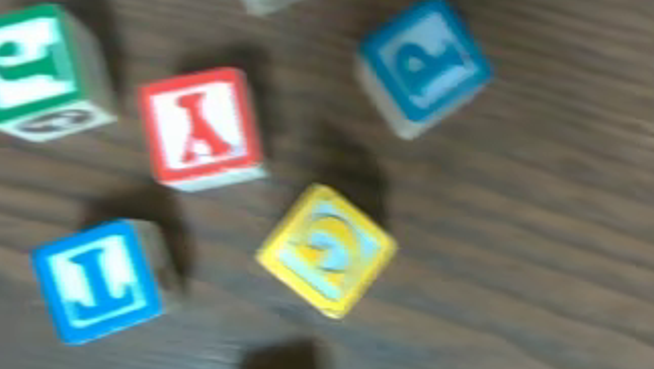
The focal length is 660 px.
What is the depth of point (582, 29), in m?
0.233
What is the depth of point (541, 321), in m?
0.234
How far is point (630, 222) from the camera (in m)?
0.236
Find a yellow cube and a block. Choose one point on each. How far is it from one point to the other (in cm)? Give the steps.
Yellow cube: at (329, 248), depth ≈ 19.7 cm
Block: at (33, 53), depth ≈ 19.0 cm
Offset across the image ≈ 10.3 cm
Depth offset = 19.7 - 19.0 = 0.7 cm
Straight-line distance = √(offset across the image² + depth offset²) = √(10.3² + 0.7²) = 10.3 cm
